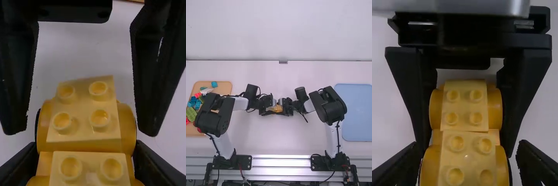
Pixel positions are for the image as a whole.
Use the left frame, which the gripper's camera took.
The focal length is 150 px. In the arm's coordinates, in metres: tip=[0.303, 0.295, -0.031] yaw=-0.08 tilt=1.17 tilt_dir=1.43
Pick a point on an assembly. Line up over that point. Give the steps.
Assembly: pixel (85, 116)
Where the gripper would land: (84, 150)
Gap right in the image ≈ -0.003 m
Gap up in the image ≈ 0.004 m
Image right, in the arm's axes = (cos(yaw), sin(yaw)) = (cos(-0.08), sin(-0.08)) = (0.997, -0.080)
Image up, in the arm's axes = (-sin(yaw), cos(yaw)) = (0.080, 0.997)
Move = gap right × image right + gap up × image up = -0.003 × (0.997, -0.080) + 0.004 × (0.080, 0.997) = (-0.003, 0.004) m
New position = tip + move = (0.303, 0.295) + (-0.003, 0.004) = (0.300, 0.299) m
Distance to move = √((-0.003)² + 0.004²) = 0.005 m
Lined up already (within 0.02 m)? 0.005 < 0.02, so yes
